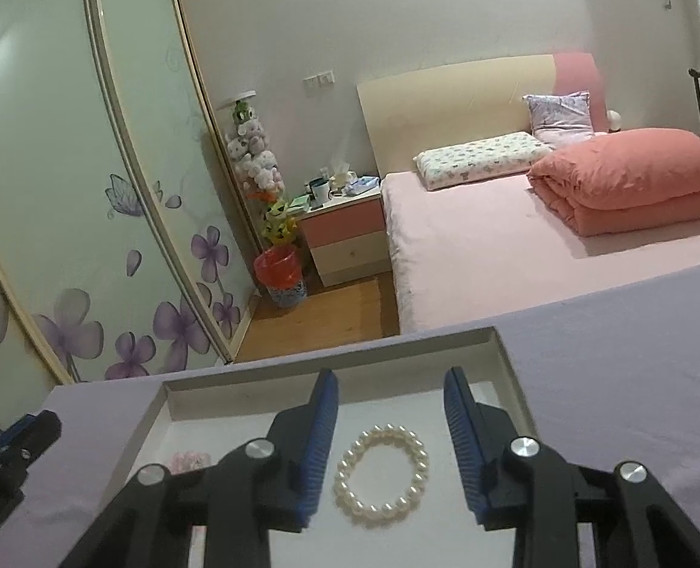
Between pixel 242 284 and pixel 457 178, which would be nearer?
pixel 457 178

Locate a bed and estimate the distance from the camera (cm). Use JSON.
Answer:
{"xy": [513, 252], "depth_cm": 98.9}

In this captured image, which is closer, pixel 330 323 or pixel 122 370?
pixel 122 370

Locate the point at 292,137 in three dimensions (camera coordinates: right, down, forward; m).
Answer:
(-0.346, -0.847, 2.018)

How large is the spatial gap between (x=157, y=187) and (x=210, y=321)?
648 mm

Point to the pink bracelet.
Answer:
[189,461]

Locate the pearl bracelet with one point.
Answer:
(383, 474)

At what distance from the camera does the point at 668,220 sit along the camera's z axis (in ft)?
2.688

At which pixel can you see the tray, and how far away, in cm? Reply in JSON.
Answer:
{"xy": [507, 372], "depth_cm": 24.1}

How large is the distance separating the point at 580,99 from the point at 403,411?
2163 mm

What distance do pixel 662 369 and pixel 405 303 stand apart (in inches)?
29.92

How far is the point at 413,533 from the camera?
6.99 inches

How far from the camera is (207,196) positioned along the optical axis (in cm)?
183.3

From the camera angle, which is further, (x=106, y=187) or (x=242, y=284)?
(x=242, y=284)

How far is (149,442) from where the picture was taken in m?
0.289

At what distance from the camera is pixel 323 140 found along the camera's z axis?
2014 millimetres

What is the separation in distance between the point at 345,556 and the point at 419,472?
73 mm

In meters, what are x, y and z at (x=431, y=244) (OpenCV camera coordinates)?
(0.263, -0.128, 1.180)

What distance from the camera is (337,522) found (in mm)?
198

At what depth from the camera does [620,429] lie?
0.594 ft

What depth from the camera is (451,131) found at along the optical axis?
1.859m
